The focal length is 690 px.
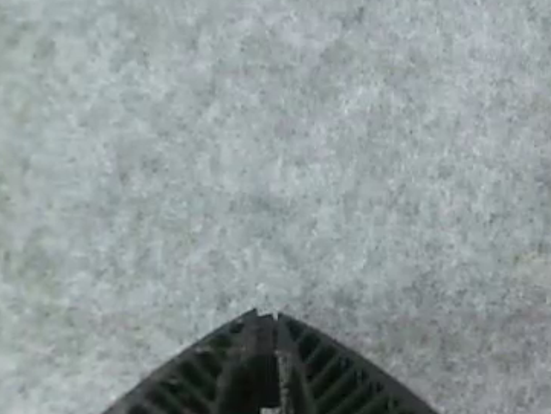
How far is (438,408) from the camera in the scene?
13.6 centimetres

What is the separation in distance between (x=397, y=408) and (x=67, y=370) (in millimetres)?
67

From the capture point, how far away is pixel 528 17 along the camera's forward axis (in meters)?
0.144

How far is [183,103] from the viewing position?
0.138 meters

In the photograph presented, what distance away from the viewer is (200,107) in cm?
13.8

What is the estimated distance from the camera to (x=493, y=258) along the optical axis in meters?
0.139

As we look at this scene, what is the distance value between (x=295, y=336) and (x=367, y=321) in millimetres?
21

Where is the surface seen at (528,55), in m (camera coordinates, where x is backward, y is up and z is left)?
(-0.143, 0.031, -0.053)

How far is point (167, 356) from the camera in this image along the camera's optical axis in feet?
0.438

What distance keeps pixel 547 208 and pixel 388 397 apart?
2.53 inches

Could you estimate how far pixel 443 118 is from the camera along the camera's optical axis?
0.462 ft

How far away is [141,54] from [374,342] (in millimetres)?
73

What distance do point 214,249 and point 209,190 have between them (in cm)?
1.2

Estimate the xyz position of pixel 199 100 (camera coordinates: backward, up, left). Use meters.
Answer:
(-0.138, 0.021, 0.015)

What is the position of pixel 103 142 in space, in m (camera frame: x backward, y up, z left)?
(-0.136, 0.012, 0.033)

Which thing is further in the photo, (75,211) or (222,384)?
(75,211)

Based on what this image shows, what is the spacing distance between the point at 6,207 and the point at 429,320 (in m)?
0.084

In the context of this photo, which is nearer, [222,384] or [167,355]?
[222,384]

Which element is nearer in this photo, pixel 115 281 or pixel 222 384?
pixel 222 384

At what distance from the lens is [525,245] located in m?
0.140

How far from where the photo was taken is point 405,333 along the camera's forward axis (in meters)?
0.137
